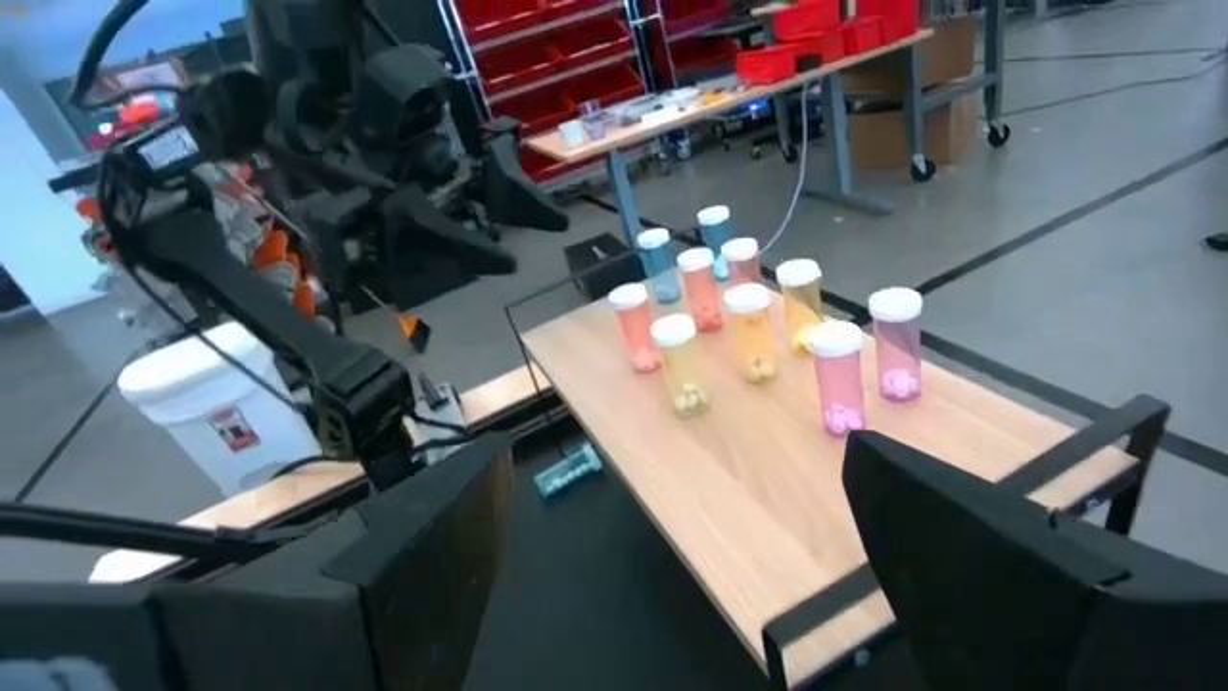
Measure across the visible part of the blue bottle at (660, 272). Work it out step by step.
Actual size ≈ 6.3 cm
Edge pixels: (651, 231), (668, 302)
Size in pixels = √((668 − 651)² + (302 − 231)²) = 73 px
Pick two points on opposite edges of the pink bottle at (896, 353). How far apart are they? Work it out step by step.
Actual size ≈ 6.5 cm
Edge pixels: (896, 288), (896, 400)
Size in pixels = 400 − 288 = 112 px
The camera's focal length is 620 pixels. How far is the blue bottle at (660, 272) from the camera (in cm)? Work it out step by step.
Depth = focal length × actual size / size in pixels = 620 × 6.3 / 73 = 53.5 cm
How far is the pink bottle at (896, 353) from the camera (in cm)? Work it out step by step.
Depth = focal length × actual size / size in pixels = 620 × 6.5 / 112 = 36.0 cm
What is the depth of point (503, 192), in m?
0.430
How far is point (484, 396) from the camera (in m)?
0.764
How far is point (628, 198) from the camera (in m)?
2.840
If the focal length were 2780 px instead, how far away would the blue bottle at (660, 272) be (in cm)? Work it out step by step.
Depth = focal length × actual size / size in pixels = 2780 × 6.3 / 73 = 239.9 cm
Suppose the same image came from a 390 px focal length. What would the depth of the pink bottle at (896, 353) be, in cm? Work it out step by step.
Depth = focal length × actual size / size in pixels = 390 × 6.5 / 112 = 22.6 cm
